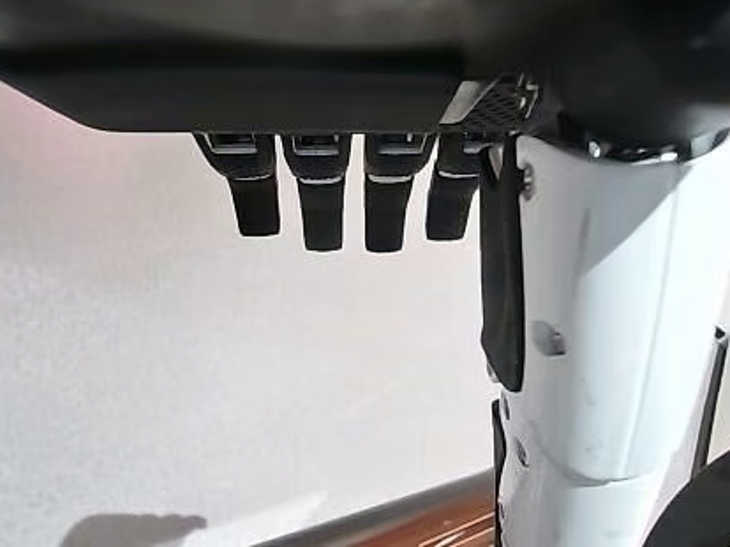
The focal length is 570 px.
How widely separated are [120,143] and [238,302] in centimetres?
31.3

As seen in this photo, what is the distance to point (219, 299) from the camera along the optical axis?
778 millimetres

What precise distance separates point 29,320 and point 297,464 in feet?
1.133

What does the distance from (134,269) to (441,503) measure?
1.778 ft

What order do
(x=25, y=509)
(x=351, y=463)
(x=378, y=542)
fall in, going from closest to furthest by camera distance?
(x=378, y=542)
(x=25, y=509)
(x=351, y=463)

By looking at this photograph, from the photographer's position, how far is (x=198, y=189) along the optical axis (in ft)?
2.903

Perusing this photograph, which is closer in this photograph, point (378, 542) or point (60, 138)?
point (378, 542)

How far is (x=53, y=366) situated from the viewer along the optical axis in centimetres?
61.2

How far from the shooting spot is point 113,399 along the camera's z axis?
622 millimetres

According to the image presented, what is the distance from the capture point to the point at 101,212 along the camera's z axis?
2.526 feet

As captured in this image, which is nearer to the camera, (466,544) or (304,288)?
(466,544)

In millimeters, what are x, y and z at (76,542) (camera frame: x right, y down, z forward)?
(-267, 250, 523)

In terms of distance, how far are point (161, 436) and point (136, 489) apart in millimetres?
63

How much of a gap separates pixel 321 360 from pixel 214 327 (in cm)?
15.5

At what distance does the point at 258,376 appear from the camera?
733 millimetres

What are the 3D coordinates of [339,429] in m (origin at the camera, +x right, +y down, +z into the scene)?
(-0.034, 0.205, 0.744)

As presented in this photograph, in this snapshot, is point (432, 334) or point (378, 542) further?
point (432, 334)

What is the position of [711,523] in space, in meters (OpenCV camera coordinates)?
(0.280, 0.202, 0.460)

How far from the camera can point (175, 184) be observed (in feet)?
2.851

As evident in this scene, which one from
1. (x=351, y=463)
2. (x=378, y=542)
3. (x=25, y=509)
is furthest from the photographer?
(x=351, y=463)

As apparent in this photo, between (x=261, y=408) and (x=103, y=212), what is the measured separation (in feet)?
1.125

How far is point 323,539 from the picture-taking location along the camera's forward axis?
302mm

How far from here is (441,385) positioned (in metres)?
0.880
